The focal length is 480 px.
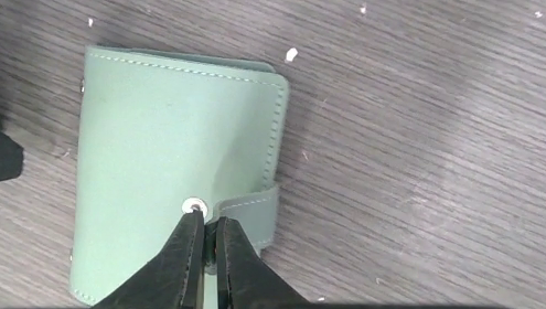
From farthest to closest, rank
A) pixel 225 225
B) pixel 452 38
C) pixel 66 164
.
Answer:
pixel 66 164
pixel 452 38
pixel 225 225

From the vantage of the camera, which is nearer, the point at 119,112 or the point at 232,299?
the point at 232,299

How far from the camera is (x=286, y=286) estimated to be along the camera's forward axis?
0.293ft

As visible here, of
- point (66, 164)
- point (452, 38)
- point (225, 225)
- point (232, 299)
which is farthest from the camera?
point (66, 164)

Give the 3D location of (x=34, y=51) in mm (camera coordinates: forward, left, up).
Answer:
(189, 99, 43)

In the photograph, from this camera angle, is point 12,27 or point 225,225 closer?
point 225,225

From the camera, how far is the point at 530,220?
0.18 m

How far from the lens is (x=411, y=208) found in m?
0.18

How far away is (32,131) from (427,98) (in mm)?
159

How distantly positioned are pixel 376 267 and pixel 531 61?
0.09 meters

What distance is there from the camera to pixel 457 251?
7.30 inches

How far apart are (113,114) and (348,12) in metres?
0.09

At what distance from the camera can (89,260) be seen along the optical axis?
0.19 metres

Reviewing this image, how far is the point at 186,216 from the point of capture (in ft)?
0.46

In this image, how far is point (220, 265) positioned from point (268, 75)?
0.09 m

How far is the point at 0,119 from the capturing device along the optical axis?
0.640 ft

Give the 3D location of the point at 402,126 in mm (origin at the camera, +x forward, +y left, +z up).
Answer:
(180, -46, 10)

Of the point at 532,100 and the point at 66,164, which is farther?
the point at 66,164

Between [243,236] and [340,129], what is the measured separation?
0.244ft

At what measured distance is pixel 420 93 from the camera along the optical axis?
0.18 meters

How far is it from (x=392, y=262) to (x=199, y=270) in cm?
11.0

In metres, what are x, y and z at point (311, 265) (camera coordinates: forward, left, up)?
(0.192, -0.015, -0.044)

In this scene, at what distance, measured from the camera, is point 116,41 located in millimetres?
185
